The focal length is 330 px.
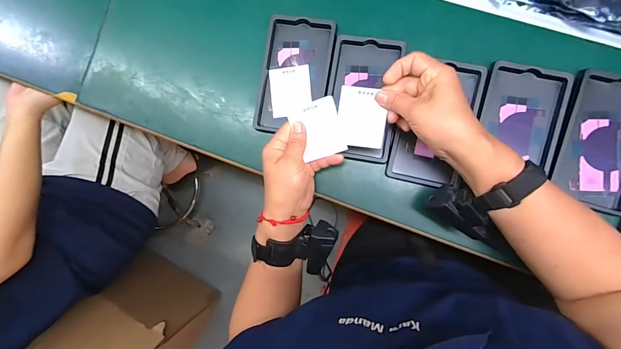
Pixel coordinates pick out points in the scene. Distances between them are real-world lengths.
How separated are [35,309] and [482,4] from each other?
854mm

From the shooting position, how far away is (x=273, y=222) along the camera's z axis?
371 mm

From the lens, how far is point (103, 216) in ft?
2.174

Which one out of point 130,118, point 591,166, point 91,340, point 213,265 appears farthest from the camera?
point 213,265

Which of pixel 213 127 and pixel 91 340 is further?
pixel 91 340

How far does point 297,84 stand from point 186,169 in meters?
0.718

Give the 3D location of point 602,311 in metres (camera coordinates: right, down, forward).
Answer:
(0.269, 0.126, 0.300)

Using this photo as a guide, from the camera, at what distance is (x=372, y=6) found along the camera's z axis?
0.440 m

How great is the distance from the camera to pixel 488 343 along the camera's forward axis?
0.256 meters

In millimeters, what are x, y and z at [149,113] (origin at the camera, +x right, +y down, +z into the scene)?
(-238, -90, 482)

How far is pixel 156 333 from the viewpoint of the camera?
81.8 cm

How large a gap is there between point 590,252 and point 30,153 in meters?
0.766

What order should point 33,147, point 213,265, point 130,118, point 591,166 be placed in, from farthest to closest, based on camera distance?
point 213,265, point 33,147, point 130,118, point 591,166

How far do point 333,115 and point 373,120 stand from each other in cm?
4.8

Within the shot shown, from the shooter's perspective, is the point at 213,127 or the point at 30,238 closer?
the point at 213,127

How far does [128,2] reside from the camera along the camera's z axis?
0.490m

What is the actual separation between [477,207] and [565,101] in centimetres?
18.9

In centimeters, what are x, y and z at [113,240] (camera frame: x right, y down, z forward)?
(-41.5, 13.9, 68.5)

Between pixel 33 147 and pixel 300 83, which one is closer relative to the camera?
pixel 300 83

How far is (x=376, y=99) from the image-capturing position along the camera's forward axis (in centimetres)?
37.2

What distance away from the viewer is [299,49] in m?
0.452

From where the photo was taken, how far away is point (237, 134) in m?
0.466
